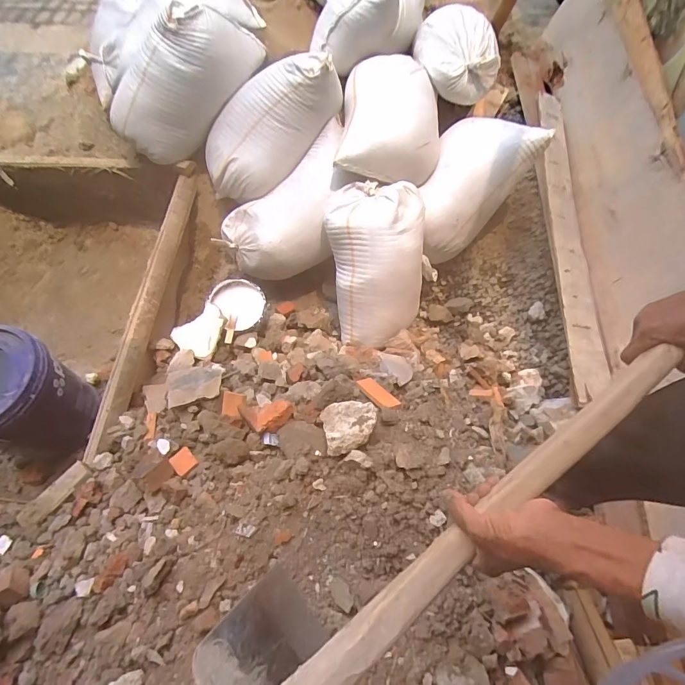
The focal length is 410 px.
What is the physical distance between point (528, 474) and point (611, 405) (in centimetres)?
12.8

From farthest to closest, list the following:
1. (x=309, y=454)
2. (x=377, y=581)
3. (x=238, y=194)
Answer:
(x=238, y=194)
(x=309, y=454)
(x=377, y=581)

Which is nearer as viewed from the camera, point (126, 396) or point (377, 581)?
point (377, 581)

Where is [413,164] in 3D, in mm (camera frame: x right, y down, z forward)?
(219, -550, 1259)

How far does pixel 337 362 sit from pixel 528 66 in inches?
62.05

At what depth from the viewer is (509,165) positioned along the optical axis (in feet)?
4.18

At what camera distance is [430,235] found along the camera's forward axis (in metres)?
1.27

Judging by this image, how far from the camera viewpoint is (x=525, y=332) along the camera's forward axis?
1.39 meters

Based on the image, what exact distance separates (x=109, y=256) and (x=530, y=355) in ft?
5.15

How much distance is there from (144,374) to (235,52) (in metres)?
1.03

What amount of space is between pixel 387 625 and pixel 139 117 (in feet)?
4.49

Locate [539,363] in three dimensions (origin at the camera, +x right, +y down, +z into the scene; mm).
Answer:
(640, 68, 1322)

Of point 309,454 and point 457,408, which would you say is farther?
point 457,408

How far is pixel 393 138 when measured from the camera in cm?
130.0

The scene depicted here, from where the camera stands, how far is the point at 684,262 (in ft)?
3.45

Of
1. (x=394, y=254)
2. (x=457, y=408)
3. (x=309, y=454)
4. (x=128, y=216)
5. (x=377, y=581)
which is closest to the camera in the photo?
(x=377, y=581)

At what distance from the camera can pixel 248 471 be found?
868mm

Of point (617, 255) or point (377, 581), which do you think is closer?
point (377, 581)

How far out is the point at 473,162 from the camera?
126.2 centimetres

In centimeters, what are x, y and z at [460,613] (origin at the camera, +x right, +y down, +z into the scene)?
(20.4, 46.8, 70.4)

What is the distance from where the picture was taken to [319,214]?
1265 millimetres

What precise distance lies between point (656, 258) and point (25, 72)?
291.5 centimetres

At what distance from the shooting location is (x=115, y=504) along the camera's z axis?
0.84 meters
